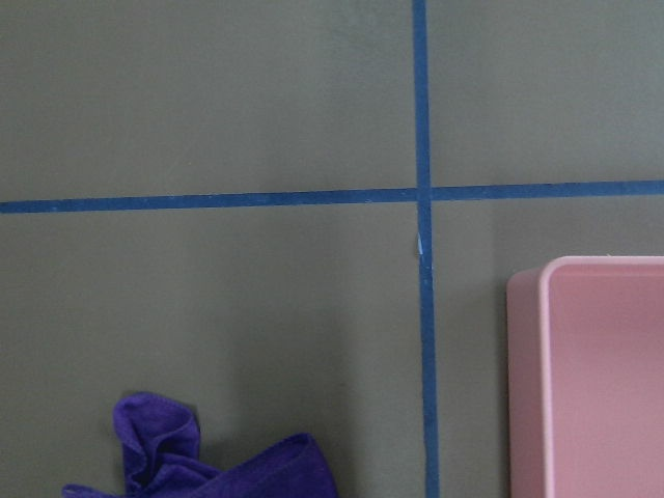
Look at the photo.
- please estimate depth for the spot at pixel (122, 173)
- Around 37.8 centimeters
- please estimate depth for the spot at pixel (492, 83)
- Around 35.2 centimeters
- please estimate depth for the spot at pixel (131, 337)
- Around 37.4 centimeters
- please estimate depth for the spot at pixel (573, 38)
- Around 34.8 centimeters
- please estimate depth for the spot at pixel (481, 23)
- Around 35.5 centimeters
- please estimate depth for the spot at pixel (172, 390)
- Around 37.0 centimeters
